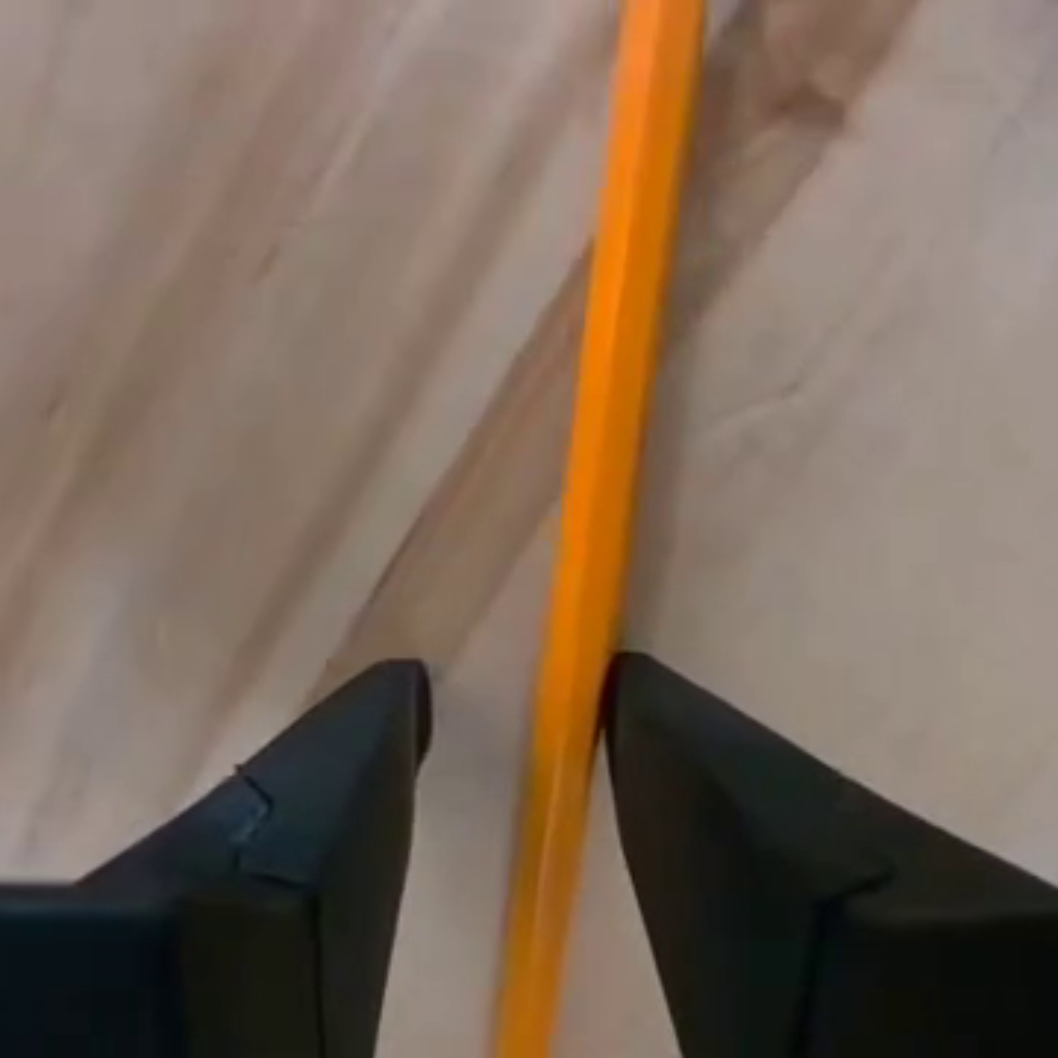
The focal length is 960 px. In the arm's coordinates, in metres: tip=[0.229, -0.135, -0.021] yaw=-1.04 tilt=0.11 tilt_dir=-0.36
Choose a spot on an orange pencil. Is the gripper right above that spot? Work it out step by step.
Orange pencil: pixel (612, 442)
Spot straight below the gripper: (514, 704)
Gap right in the picture: about 0.004 m
Gap up in the picture: about 0.033 m
Picture right, in the arm's axes = (cos(yaw), sin(yaw)) = (cos(-1.04), sin(-1.04)) = (0.506, -0.862)
Picture up, in the arm's axes = (-sin(yaw), cos(yaw)) = (0.862, 0.506)
Move = gap right * picture right + gap up * picture up = 0.004 * (0.506, -0.862) + 0.033 * (0.862, 0.506) = (0.030, 0.013) m
Goal = tip + move = (0.229, -0.135) + (0.030, 0.013) = (0.259, -0.122) m
Length of the move = sqrt(0.030^2 + 0.013^2) = 0.033 m
Lined up (within 0.02 m)? 0.033 >= 0.02, so no
